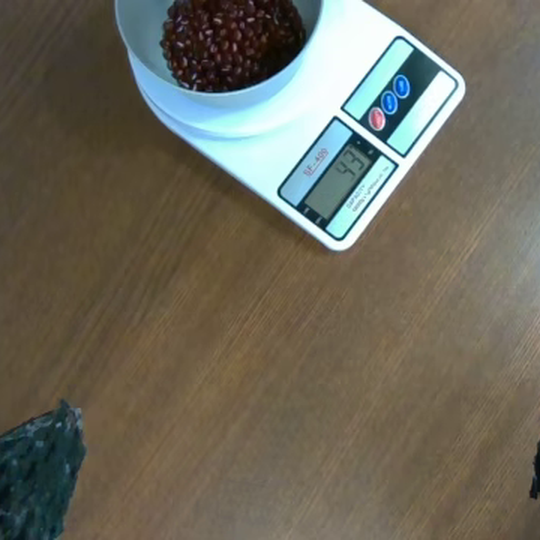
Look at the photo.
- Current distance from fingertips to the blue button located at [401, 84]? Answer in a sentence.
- From the end effector fingertips to the blue button located at [401, 84] it is 29.8 centimetres.
